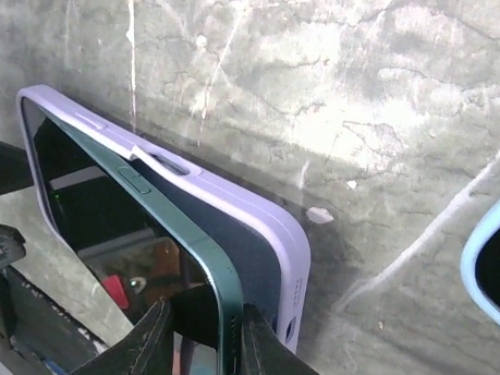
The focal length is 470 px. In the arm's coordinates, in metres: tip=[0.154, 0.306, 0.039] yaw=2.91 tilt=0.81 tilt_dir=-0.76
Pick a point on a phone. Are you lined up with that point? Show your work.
Phone: at (155, 259)
Going straight down, the gripper lands at: (264, 275)
Error right in the image ≈ -0.016 m
Error up in the image ≈ 0.015 m
Image right, in the arm's axes = (cos(yaw), sin(yaw)) = (cos(2.91), sin(2.91)) = (-0.973, 0.230)
Image up, in the arm's axes = (-sin(yaw), cos(yaw)) = (-0.230, -0.973)
Move = error right × image right + error up × image up = -0.016 × (-0.973, 0.230) + 0.015 × (-0.230, -0.973) = (0.012, -0.018) m
Goal = tip + move = (0.154, 0.306) + (0.012, -0.018) = (0.166, 0.288) m
Distance to move = √(0.012² + (-0.018)²) = 0.022 m
Lined up (within 0.02 m)? 0.022 ≥ 0.02, so no
